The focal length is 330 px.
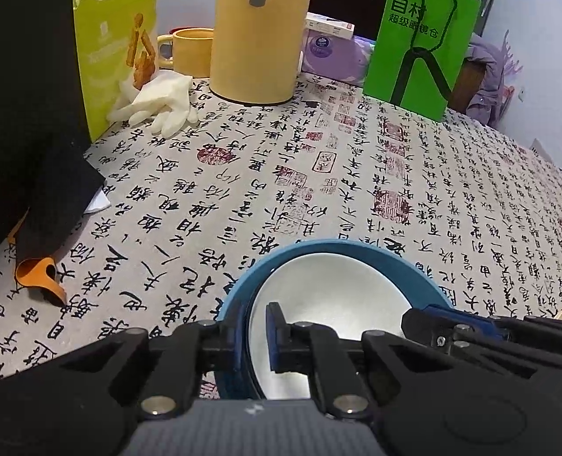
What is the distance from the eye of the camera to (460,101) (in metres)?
1.12

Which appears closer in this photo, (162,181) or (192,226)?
(192,226)

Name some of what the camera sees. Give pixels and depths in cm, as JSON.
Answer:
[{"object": "white bowl", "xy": [328, 288], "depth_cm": 18.2}, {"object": "blue bowl", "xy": [412, 270], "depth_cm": 20.6}, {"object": "yellow thermos", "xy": [257, 23], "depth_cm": 39.9}, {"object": "green bag", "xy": [420, 50], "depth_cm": 52.6}]

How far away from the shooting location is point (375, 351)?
0.285ft

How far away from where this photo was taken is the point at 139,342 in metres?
0.09

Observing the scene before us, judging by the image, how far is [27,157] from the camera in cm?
25.1

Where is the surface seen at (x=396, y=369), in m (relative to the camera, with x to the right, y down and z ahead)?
(0.030, 0.036, 0.075)

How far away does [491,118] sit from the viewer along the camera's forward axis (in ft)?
3.73

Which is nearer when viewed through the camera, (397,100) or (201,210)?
(201,210)

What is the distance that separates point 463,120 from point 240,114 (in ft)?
1.78

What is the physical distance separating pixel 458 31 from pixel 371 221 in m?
0.46

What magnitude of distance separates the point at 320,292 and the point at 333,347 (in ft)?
0.29

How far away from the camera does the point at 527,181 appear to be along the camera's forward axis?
531 millimetres

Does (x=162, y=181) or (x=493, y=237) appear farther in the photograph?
(x=493, y=237)

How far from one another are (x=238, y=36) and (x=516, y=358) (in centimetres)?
48.3

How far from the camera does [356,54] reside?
59.6cm

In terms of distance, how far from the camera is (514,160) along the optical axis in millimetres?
587

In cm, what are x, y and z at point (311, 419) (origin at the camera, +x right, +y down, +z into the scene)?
(0.7, 3.8, 5.8)
